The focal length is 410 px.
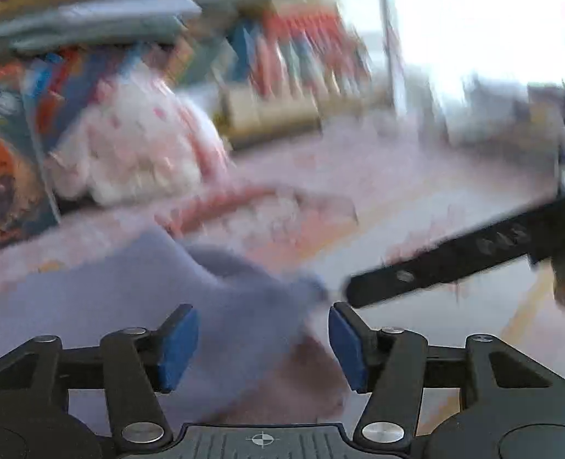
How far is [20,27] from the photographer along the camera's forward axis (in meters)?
0.470

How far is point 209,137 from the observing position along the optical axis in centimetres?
55.6

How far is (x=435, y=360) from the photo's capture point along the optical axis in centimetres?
8.9

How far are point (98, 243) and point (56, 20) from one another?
0.353 m

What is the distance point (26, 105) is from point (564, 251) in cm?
55.5

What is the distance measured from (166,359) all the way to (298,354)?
0.158 meters

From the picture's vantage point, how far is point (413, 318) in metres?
0.268

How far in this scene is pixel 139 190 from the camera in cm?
52.6

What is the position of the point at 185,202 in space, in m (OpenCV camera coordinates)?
(-0.117, -0.032, 0.488)

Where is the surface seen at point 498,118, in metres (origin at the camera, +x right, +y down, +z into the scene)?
(0.337, -0.167, 0.555)

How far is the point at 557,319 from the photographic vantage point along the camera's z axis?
23.6cm

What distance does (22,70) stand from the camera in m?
0.422

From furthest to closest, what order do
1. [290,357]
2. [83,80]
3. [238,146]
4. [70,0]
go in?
[238,146]
[83,80]
[70,0]
[290,357]

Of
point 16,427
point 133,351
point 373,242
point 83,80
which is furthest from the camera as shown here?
point 83,80

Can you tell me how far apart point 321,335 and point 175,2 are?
20.47 inches

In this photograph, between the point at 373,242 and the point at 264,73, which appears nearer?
the point at 373,242

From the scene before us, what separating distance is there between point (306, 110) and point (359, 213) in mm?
404

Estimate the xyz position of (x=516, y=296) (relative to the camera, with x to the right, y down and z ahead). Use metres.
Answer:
(0.174, 0.051, 0.266)

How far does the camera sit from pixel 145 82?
495mm

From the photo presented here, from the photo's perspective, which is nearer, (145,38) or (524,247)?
(524,247)

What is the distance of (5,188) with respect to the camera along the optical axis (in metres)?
0.438

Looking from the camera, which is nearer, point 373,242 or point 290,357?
point 290,357

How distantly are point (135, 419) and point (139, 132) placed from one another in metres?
0.498
